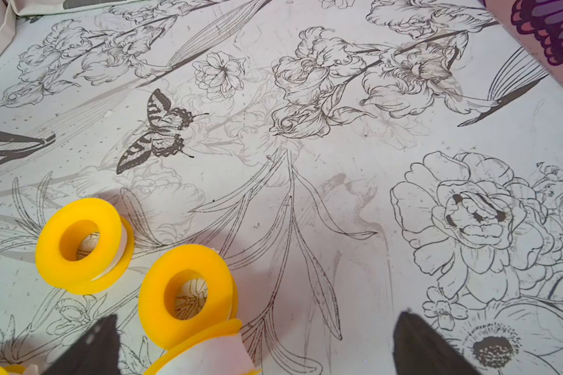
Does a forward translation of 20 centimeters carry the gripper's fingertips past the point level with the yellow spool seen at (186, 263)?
yep
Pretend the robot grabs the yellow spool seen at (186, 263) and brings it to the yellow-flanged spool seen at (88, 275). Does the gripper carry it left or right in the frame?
left
